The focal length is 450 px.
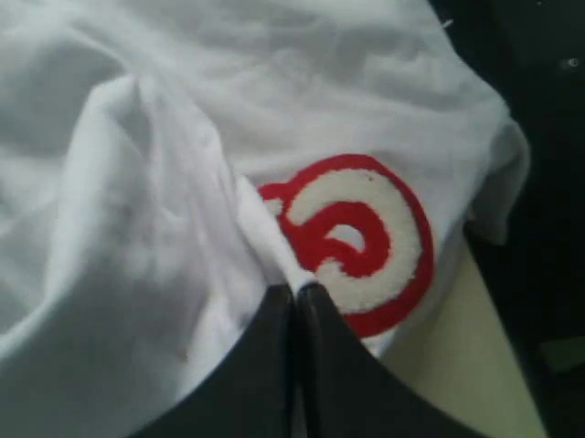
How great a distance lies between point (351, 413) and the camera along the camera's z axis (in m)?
0.063

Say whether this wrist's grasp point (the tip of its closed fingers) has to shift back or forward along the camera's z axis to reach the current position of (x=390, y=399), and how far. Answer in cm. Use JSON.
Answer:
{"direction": "back", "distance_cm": 5.2}

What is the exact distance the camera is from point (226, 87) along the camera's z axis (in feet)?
0.767

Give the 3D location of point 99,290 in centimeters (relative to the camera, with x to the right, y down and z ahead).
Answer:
(-6.7, 3.2, 15.9)

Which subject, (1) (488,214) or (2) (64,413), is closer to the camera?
(2) (64,413)

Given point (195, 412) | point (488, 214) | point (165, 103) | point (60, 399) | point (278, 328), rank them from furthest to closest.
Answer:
1. point (488, 214)
2. point (165, 103)
3. point (60, 399)
4. point (278, 328)
5. point (195, 412)

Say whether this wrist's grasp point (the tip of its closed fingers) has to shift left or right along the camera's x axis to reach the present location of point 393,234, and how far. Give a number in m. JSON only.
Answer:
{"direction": "right", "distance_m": 0.044}

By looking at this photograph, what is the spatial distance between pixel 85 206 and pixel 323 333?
0.114 meters

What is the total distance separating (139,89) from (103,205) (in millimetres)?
63

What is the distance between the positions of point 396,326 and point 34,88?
19.3cm

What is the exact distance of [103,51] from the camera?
0.213 m

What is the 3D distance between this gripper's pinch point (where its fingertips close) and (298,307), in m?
0.018

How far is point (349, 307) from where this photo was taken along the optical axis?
0.625 ft

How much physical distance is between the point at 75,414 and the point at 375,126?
0.182 m

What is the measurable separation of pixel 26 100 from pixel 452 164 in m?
0.206

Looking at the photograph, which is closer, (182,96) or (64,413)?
(64,413)

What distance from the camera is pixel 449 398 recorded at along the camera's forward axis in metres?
0.222

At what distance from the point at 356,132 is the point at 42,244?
0.502 feet

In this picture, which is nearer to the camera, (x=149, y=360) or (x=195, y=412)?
(x=195, y=412)

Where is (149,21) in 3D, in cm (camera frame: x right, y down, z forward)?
(-7.4, -9.3, 23.7)

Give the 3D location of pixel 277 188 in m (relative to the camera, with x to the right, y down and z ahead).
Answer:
(-0.006, -0.005, 0.213)

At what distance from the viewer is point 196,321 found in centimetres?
17.5

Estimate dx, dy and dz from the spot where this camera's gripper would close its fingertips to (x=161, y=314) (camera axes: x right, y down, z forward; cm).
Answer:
(-5.1, 1.2, 5.1)

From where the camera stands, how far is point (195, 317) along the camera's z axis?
0.577ft

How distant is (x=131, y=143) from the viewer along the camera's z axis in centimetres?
18.7

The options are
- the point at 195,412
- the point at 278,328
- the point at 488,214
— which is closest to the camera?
the point at 195,412

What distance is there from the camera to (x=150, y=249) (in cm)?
17.5
